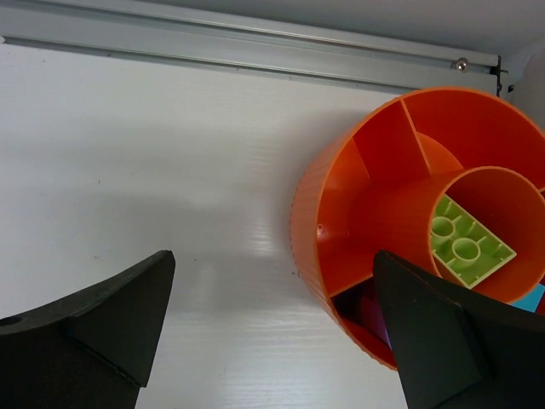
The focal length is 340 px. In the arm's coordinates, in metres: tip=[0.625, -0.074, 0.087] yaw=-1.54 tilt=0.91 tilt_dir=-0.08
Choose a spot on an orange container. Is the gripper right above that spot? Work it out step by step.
Orange container: at (340, 213)
Where the gripper would land: (254, 243)
Offset right in the image ≈ 0.058 m
Offset up in the image ≈ 0.021 m
Image right, in the arm's axes = (cos(yaw), sin(yaw)) = (cos(-1.54), sin(-1.54)) = (0.031, -1.000)
Image up, in the arm's axes = (-sin(yaw), cos(yaw)) = (1.000, 0.031)
Move = offset right * image right + offset up * image up = 0.058 * (0.031, -1.000) + 0.021 * (1.000, 0.031) = (0.023, -0.057) m
Goal = tip + move = (0.625, -0.074) + (0.023, -0.057) = (0.648, -0.131) m
Length of the move = sqrt(0.023^2 + (-0.057)^2) = 0.061 m
Lined up (within 0.02 m)? 0.061 >= 0.02, so no
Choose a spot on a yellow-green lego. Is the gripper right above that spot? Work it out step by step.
Yellow-green lego: at (463, 239)
Where the gripper would land: (254, 243)
Offset right in the image ≈ 0.098 m
Offset up in the image ≈ 0.006 m
Image right, in the arm's axes = (cos(yaw), sin(yaw)) = (cos(-1.54), sin(-1.54)) = (0.031, -1.000)
Image up, in the arm's axes = (-sin(yaw), cos(yaw)) = (1.000, 0.031)
Move = offset right * image right + offset up * image up = 0.098 * (0.031, -1.000) + 0.006 * (1.000, 0.031) = (0.009, -0.098) m
Goal = tip + move = (0.625, -0.074) + (0.009, -0.098) = (0.634, -0.172) m
Length of the move = sqrt(0.009^2 + (-0.098)^2) = 0.098 m
Lined up (within 0.02 m)? 0.098 >= 0.02, so no
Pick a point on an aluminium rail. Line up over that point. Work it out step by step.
Aluminium rail: at (255, 43)
Where the gripper would land: (254, 243)
Offset right in the image ≈ 0.001 m
Offset up in the image ≈ 0.159 m
Image right, in the arm's axes = (cos(yaw), sin(yaw)) = (cos(-1.54), sin(-1.54)) = (0.031, -1.000)
Image up, in the arm's axes = (-sin(yaw), cos(yaw)) = (1.000, 0.031)
Move = offset right * image right + offset up * image up = 0.001 * (0.031, -1.000) + 0.159 * (1.000, 0.031) = (0.159, 0.004) m
Goal = tip + move = (0.625, -0.074) + (0.159, 0.004) = (0.784, -0.070) m
Length of the move = sqrt(0.159^2 + 0.004^2) = 0.159 m
Lined up already (within 0.02 m)? 0.159 >= 0.02, so no
